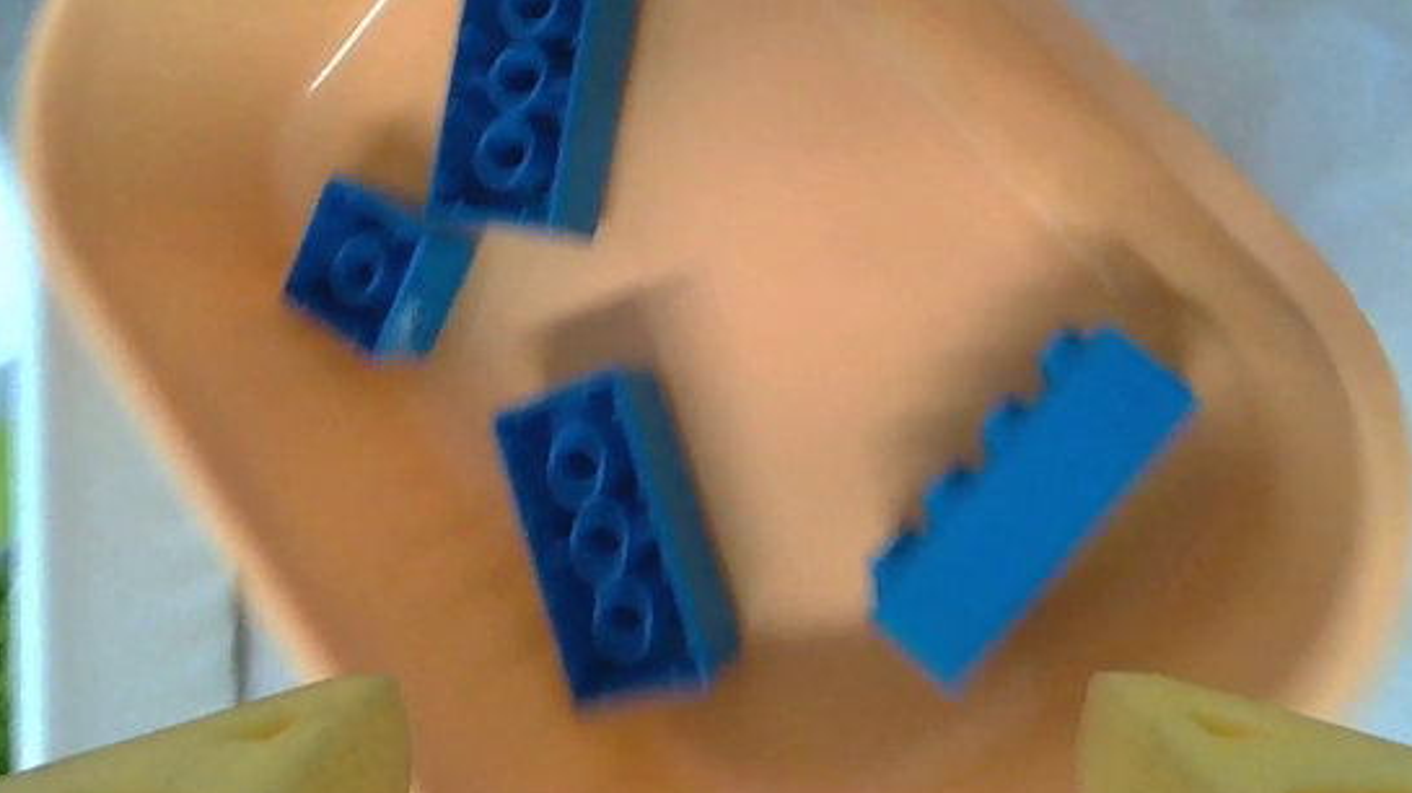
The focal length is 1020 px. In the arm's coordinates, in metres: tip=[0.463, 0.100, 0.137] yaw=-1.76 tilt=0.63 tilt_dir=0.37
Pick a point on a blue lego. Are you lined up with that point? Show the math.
Blue lego: pixel (957, 581)
Where the gripper would land if lowered vertically: (919, 580)
Error right in the image ≈ 0.006 m
Error up in the image ≈ 0.000 m
Image right, in the arm's axes = (cos(yaw), sin(yaw)) = (cos(-1.76), sin(-1.76)) = (-0.188, -0.982)
Image up, in the arm's axes = (-sin(yaw), cos(yaw)) = (0.982, -0.188)
Move = error right × image right + error up × image up = 0.006 × (-0.188, -0.982) + 0.000 × (0.982, -0.188) = (-0.001, -0.006) m
New position = tip + move = (0.463, 0.100) + (-0.001, -0.006) = (0.462, 0.094) m
Distance to move = √((-0.001)² + (-0.006)²) = 0.006 m
Lined up (within 0.02 m)? 0.006 < 0.02, so yes
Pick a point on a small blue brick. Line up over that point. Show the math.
Small blue brick: pixel (636, 594)
Where the gripper would land if lowered vertically: (919, 580)
Error right in the image ≈ -0.059 m
Error up in the image ≈ -0.008 m
Image right, in the arm's axes = (cos(yaw), sin(yaw)) = (cos(-1.76), sin(-1.76)) = (-0.188, -0.982)
Image up, in the arm's axes = (-sin(yaw), cos(yaw)) = (0.982, -0.188)
Move = error right × image right + error up × image up = -0.059 × (-0.188, -0.982) + (-0.008) × (0.982, -0.188) = (0.003, 0.059) m
New position = tip + move = (0.463, 0.100) + (0.003, 0.059) = (0.466, 0.159) m
Distance to move = √(0.003² + 0.059²) = 0.059 m
Already lined up (within 0.02 m)? 0.059 ≥ 0.02, so no
